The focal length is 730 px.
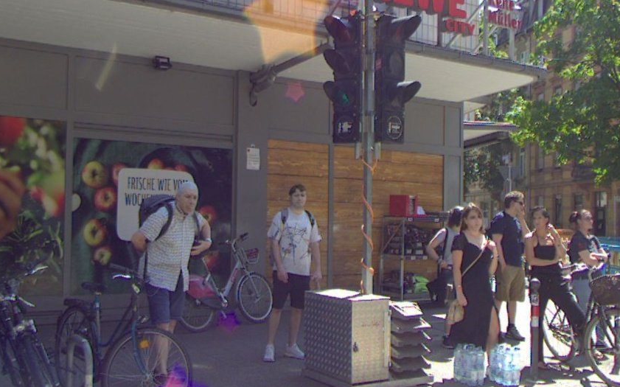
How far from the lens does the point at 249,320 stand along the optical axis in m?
9.18

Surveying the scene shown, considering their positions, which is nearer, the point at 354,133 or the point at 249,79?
the point at 354,133

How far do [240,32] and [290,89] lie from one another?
2.14m

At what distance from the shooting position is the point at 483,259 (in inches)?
282

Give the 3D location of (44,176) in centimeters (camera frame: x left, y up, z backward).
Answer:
(331, 20, -884)

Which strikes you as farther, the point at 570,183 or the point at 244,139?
the point at 570,183

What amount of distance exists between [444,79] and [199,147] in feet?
13.8

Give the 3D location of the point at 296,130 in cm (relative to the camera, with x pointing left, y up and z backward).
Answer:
(21, 91, -1104)

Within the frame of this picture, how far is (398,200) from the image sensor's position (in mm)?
11778

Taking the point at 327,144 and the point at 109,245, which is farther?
the point at 327,144

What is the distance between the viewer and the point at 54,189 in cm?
894

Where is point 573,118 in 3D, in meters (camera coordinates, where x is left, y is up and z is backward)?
(-12.35, 3.38, -35.13)

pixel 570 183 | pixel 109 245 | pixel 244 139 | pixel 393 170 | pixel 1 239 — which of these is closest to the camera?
pixel 1 239

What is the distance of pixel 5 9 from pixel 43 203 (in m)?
2.31

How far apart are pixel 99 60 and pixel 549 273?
5970mm

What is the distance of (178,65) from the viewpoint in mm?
9934

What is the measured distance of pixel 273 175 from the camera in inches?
425

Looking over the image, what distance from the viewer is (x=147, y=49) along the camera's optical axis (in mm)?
9571

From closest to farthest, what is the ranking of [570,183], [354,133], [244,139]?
1. [354,133]
2. [244,139]
3. [570,183]

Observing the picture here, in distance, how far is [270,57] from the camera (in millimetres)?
10067

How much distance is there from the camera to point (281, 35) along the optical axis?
911 cm

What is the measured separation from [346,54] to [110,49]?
12.9 ft

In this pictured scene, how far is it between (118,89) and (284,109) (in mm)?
2608
